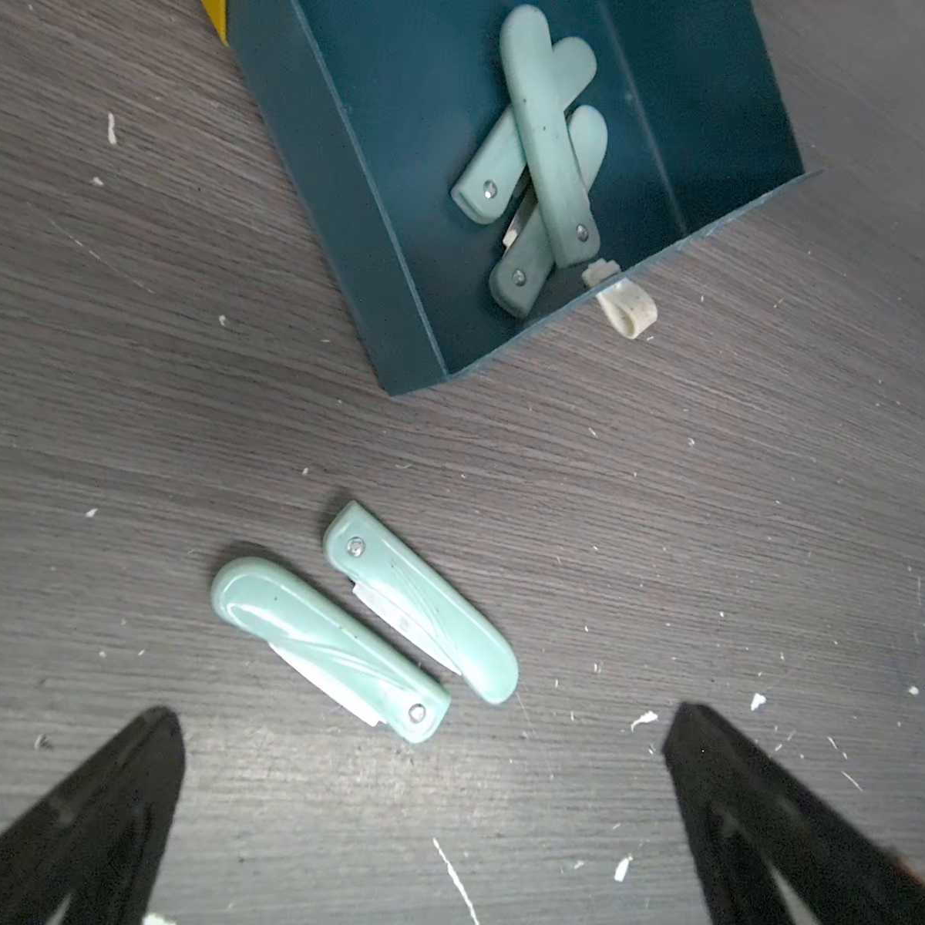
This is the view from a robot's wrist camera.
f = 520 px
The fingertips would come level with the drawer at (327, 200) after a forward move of 12.2cm.
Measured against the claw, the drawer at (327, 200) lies left.
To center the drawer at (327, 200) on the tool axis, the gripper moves 2.9cm left and 7.9cm up.
